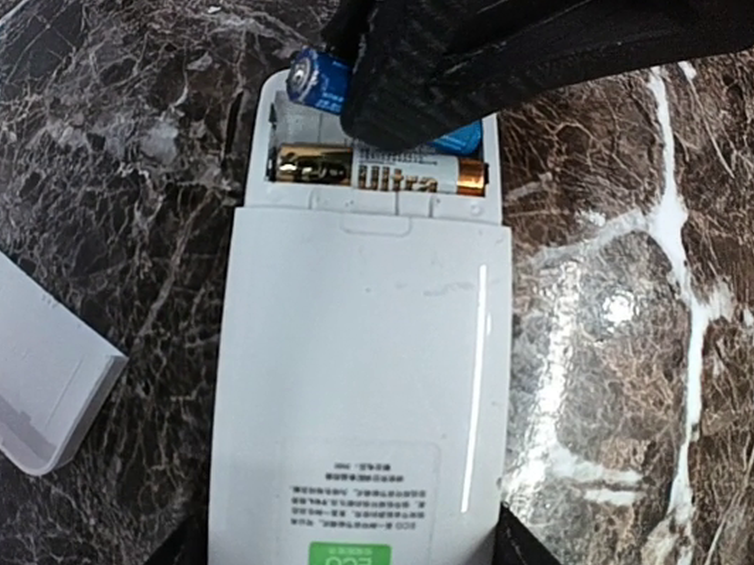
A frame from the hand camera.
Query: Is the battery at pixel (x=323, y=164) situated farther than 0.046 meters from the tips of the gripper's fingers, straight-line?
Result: Yes.
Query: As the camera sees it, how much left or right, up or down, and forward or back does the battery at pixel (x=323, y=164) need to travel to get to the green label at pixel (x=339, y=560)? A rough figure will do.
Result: Right by 0.00 meters, down by 0.07 meters, back by 0.02 meters.
